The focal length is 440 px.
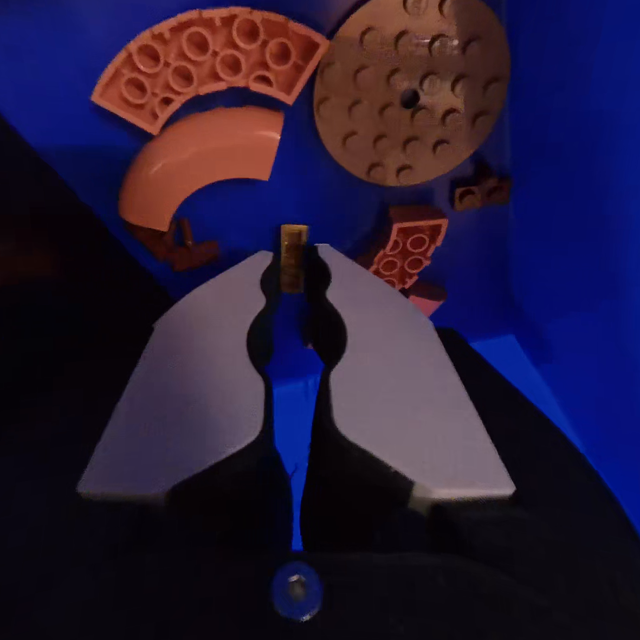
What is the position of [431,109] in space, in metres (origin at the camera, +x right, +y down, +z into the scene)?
(0.028, -0.054, 0.108)

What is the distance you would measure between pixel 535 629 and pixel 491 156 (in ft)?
0.361

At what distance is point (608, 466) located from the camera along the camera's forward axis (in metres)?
0.133

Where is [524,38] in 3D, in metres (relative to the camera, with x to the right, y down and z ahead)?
(0.045, -0.063, 0.094)

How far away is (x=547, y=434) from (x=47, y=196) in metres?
0.128

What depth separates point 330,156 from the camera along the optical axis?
0.119 m

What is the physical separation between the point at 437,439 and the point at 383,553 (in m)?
0.023

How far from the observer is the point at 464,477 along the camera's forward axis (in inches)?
2.69

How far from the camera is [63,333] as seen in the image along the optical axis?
0.353 feet

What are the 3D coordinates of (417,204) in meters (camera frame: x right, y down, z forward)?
(0.029, -0.036, 0.132)

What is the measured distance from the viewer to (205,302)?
0.100 metres

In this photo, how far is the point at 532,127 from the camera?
106 millimetres

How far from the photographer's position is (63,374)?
0.106 m

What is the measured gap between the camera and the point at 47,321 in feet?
0.340

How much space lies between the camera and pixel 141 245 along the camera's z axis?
0.136 metres

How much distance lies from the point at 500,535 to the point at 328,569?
0.080ft
